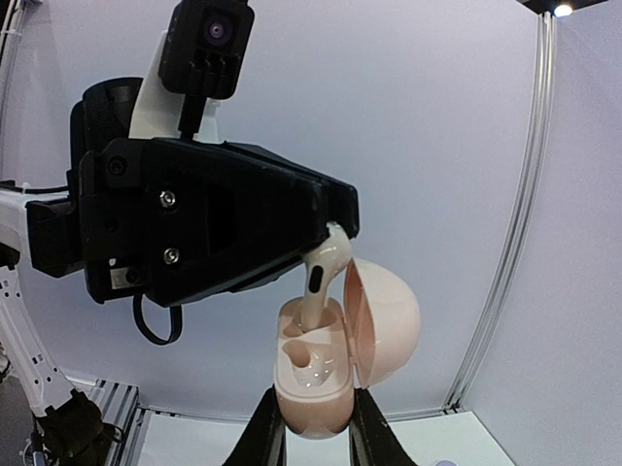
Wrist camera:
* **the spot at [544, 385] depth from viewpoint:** 0.47 m.
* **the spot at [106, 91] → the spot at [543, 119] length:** 0.72 m.
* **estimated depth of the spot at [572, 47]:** 0.45 m.
